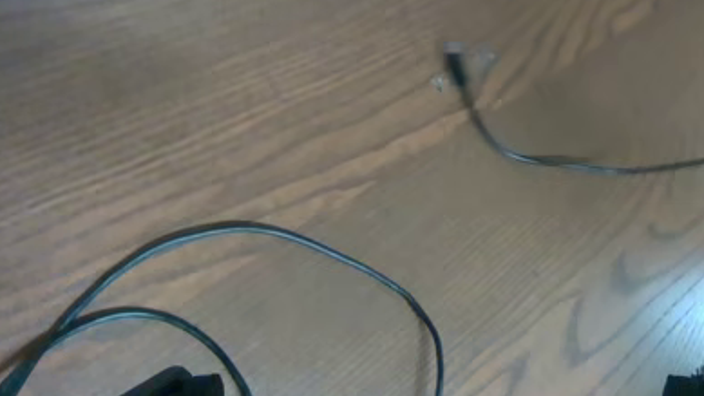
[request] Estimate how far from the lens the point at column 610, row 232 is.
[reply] 53.1 cm
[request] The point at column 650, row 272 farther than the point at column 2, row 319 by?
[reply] 20.0 cm
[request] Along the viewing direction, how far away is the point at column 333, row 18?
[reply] 47.4 cm
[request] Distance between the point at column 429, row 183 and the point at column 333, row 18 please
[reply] 15.1 cm
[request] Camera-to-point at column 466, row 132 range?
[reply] 49.5 cm
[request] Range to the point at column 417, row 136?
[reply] 47.4 cm
